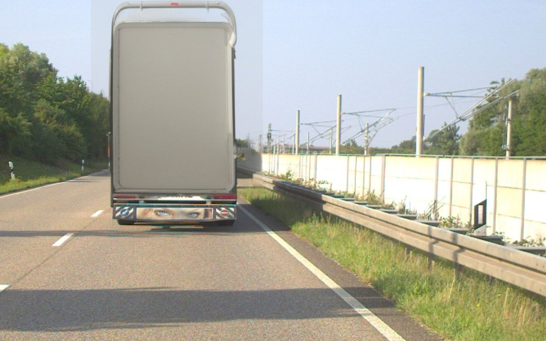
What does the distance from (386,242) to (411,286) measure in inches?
286

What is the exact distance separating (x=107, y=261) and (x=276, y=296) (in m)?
5.85

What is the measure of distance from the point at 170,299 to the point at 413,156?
204 feet

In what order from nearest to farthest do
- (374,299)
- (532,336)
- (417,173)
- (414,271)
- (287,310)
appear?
(532,336), (287,310), (374,299), (414,271), (417,173)

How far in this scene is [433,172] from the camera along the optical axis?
77005 mm

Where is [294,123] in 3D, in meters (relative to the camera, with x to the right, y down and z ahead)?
(0.38, -0.86, 30.27)

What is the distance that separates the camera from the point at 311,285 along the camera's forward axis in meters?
19.1

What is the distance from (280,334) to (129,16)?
1690 cm

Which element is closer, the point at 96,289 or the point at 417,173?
the point at 96,289

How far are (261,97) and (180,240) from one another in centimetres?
336

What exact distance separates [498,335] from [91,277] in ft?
26.6

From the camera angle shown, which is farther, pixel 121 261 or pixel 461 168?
pixel 461 168

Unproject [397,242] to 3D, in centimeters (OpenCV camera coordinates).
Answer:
(183, 106, 2455)

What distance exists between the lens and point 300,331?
14.2 metres

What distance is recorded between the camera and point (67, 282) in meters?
19.0

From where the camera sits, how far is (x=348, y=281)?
19629mm

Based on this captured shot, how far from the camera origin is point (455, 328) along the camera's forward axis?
13.7 m

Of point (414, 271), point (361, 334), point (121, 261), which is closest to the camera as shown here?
point (361, 334)

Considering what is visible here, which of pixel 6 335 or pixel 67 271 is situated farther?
pixel 67 271

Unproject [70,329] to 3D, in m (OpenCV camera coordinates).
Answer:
(-1.74, 1.35, 14.15)

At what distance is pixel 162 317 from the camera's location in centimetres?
1531

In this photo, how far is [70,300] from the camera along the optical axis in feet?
55.2

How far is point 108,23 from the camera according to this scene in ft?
98.7
